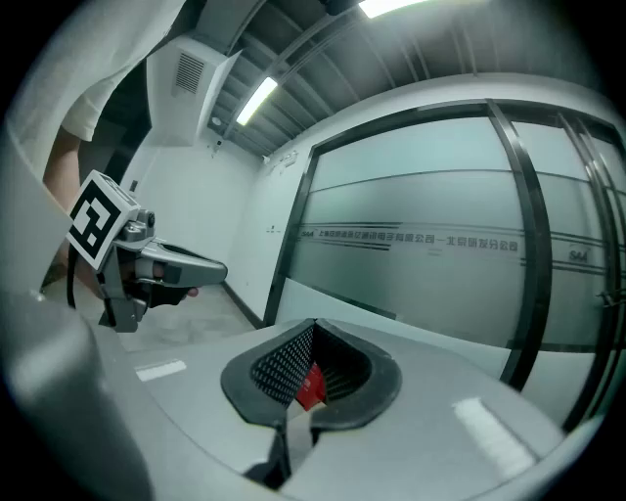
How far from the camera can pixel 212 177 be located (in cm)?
284.1

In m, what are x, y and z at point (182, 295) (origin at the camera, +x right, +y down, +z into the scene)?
(-0.153, 0.057, 0.135)

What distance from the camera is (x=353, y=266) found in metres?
1.140

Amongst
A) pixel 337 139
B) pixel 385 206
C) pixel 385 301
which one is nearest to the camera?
pixel 385 301

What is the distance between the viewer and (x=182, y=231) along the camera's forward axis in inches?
100.24

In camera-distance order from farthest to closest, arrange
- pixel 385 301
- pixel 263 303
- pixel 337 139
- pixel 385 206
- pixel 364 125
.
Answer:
pixel 263 303 > pixel 337 139 > pixel 364 125 > pixel 385 206 > pixel 385 301

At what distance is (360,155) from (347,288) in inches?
51.18

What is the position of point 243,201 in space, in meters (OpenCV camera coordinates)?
(-1.734, -1.123, 3.375)

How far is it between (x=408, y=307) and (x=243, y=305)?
2400 millimetres

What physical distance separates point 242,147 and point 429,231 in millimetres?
4258

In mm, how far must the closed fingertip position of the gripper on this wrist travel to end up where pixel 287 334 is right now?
23

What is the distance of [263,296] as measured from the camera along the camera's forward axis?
6.172 feet

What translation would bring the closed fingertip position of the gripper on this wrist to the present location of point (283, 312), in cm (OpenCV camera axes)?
(-34.2, 72.3, 151.5)

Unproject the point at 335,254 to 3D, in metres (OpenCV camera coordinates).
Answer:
(0.195, 0.076, 1.298)

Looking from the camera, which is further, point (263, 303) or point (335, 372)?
point (263, 303)

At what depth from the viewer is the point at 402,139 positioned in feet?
3.353

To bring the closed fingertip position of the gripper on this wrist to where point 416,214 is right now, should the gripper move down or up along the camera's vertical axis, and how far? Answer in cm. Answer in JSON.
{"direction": "up", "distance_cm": 26.8}

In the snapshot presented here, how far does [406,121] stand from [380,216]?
100.9 cm

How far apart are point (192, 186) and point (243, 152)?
5.019 feet

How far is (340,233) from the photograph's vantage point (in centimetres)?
130.8

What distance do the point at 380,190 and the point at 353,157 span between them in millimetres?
573

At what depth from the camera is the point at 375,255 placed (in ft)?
3.395

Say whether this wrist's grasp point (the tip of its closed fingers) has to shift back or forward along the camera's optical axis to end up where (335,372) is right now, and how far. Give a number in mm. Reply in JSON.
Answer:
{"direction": "back", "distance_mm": 29}

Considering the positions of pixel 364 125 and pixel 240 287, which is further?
pixel 240 287

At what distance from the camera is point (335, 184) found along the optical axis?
1.500 metres

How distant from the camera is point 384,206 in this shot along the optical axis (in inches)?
41.55

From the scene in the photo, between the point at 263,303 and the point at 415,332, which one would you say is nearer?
the point at 415,332
